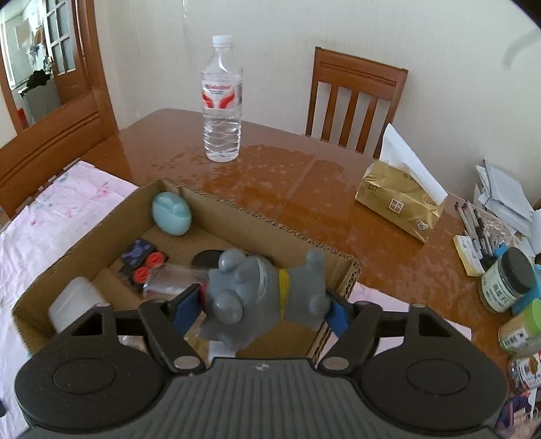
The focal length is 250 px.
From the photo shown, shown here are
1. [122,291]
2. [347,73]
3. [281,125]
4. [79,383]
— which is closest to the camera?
[79,383]

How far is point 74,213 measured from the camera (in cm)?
33.8

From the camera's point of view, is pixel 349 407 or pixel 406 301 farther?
pixel 406 301

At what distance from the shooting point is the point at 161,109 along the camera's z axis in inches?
24.22

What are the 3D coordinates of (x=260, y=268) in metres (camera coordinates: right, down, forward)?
(-0.001, 0.017, 0.116)

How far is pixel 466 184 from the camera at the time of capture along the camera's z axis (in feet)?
2.93

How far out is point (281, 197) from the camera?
376mm

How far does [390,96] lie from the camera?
79.9 cm

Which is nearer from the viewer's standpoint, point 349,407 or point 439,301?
point 349,407

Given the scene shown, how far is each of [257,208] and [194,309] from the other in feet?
0.84

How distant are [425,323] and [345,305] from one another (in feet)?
0.12

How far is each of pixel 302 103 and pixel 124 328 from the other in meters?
1.20

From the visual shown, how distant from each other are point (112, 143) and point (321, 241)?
51.8 centimetres

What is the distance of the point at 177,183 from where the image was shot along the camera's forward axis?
0.28 meters

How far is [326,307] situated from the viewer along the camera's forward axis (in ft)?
0.36

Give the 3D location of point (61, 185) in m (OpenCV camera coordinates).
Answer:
(-0.413, -0.095, 0.388)

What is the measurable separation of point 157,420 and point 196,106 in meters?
1.57

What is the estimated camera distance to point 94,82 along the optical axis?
4.502 ft

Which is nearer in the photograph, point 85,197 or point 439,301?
point 439,301

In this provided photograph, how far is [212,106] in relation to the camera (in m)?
0.35

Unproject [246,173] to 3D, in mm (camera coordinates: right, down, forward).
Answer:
(-26, -97, 413)

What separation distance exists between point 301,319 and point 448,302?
273 mm

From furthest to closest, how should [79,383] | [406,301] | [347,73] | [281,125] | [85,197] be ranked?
[281,125] > [347,73] > [85,197] > [406,301] > [79,383]
